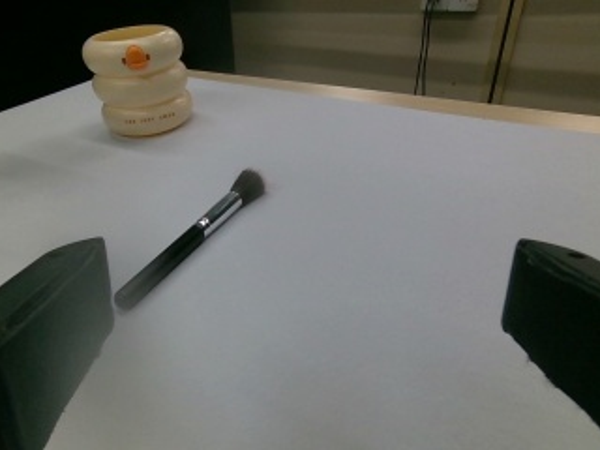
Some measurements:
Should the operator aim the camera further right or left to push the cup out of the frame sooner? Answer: right
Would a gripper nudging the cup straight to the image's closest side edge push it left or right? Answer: left
